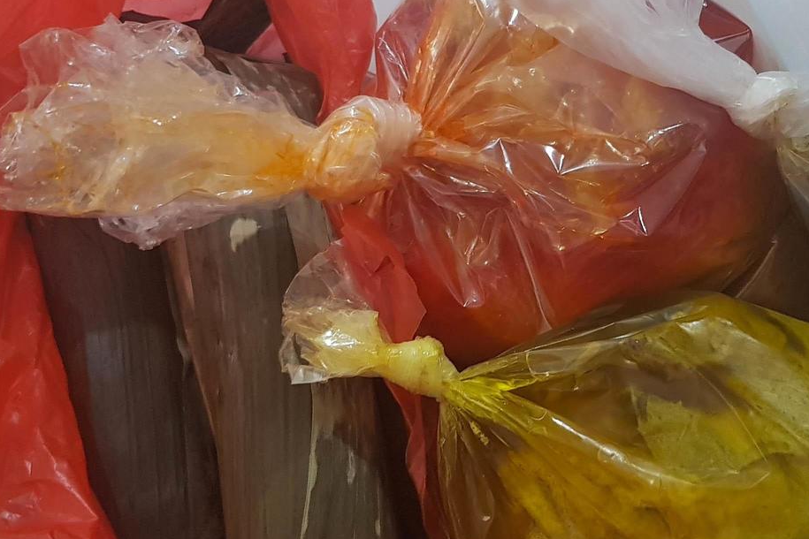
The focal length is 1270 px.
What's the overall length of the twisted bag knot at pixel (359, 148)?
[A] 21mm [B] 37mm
B
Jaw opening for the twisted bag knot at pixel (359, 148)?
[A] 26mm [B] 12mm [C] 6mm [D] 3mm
A
